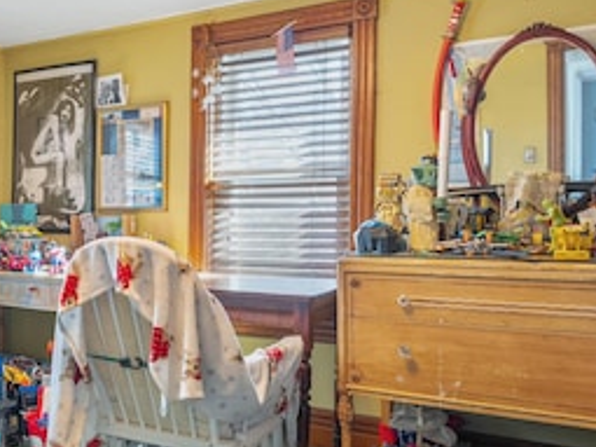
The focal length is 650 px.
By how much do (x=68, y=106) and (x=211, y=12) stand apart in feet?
3.69

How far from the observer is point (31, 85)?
414 centimetres

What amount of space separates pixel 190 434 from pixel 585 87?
83.9 inches

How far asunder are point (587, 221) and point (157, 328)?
1548 mm

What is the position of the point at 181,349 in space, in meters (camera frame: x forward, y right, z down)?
(2.01, -0.38, 0.40)

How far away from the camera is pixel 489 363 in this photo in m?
2.37

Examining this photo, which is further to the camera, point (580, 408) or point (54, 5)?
point (54, 5)

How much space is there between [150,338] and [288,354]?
0.62 metres

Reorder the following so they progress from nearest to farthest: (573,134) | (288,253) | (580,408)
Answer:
1. (580,408)
2. (573,134)
3. (288,253)

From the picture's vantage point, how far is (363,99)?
10.9ft

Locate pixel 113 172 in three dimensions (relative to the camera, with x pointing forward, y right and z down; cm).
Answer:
(391, -117, -32)

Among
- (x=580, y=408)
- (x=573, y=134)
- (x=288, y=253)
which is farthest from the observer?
(x=288, y=253)

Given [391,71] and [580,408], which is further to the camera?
[391,71]

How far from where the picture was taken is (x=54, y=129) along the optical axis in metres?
4.06

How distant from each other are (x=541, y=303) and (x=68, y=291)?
1.56m

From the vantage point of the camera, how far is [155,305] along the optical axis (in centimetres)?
199

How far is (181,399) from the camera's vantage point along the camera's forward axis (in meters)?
2.01

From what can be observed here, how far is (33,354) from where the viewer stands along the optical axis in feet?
13.2

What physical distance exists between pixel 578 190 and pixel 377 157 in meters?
0.99

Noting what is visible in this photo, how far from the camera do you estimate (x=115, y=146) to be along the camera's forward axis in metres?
3.90

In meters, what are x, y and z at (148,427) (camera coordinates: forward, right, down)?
(2.33, -0.57, 0.75)

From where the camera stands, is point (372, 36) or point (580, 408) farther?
point (372, 36)

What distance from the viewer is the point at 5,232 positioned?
381 centimetres
